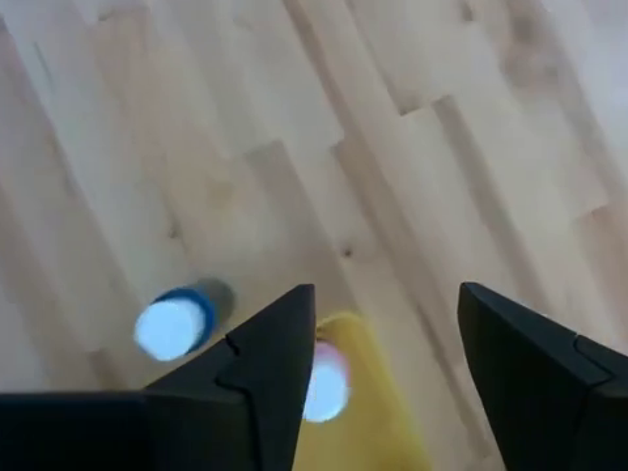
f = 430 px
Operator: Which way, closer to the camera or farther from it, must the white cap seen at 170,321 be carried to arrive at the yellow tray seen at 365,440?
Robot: Farther.
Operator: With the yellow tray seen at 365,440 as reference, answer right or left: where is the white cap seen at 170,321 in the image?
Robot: Left.
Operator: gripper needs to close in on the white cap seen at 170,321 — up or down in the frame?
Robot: Down.
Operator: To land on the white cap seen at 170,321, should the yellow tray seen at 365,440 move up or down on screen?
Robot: Up.
